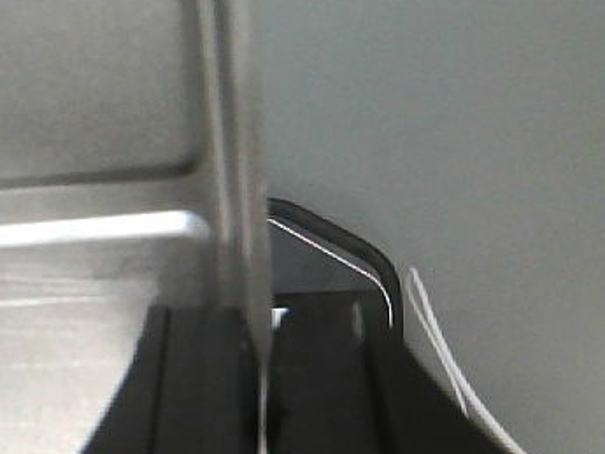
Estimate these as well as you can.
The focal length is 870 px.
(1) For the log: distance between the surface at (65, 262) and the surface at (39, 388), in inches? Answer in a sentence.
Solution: The distance separating the surface at (65, 262) and the surface at (39, 388) is roughly 0.9 inches.
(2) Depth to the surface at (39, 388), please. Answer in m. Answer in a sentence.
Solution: The distance between the lens and the surface at (39, 388) is 0.141 metres.
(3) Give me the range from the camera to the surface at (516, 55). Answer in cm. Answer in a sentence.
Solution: The surface at (516, 55) appears at a camera distance of 100.5 centimetres.
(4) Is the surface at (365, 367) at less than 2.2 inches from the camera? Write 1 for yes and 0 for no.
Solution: 0
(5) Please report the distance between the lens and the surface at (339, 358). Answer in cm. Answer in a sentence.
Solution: The estimated depth of the surface at (339, 358) from the camera is 10.5 centimetres.
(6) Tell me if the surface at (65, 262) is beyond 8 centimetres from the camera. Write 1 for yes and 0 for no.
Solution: 1
